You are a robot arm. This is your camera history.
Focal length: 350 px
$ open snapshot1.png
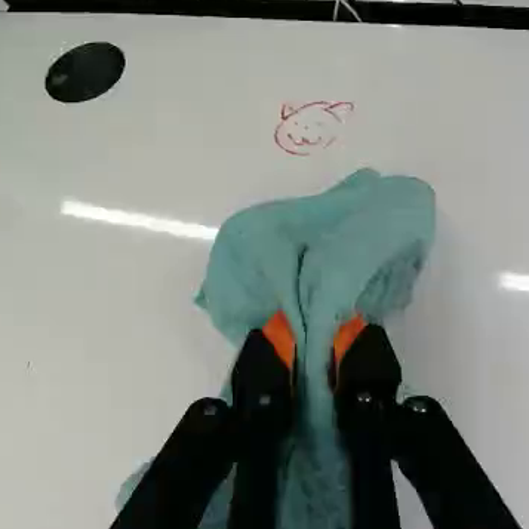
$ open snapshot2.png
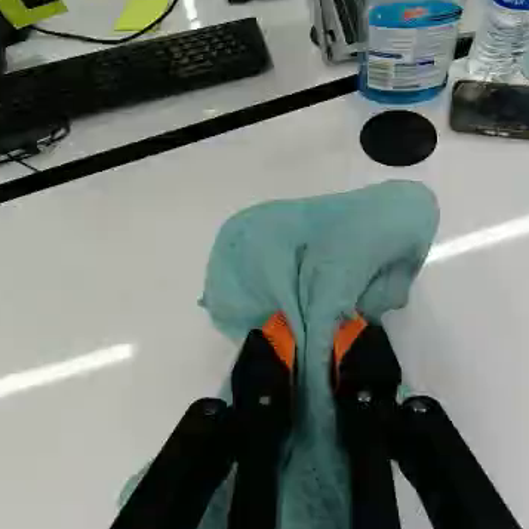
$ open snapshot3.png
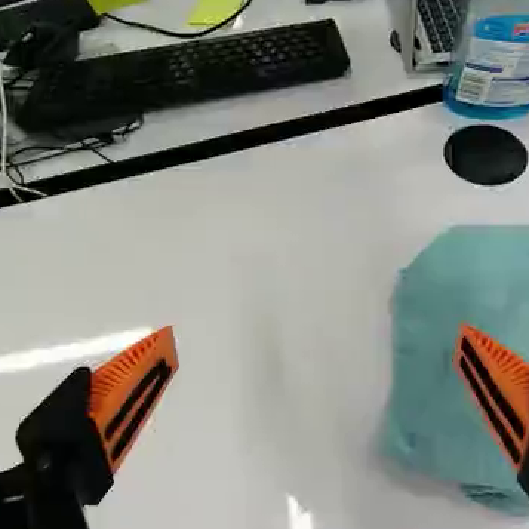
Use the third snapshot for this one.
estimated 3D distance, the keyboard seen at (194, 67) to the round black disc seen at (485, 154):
39.0 cm.
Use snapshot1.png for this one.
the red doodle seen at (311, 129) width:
6.3 cm.
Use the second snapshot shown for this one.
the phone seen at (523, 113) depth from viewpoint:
40.9 cm.
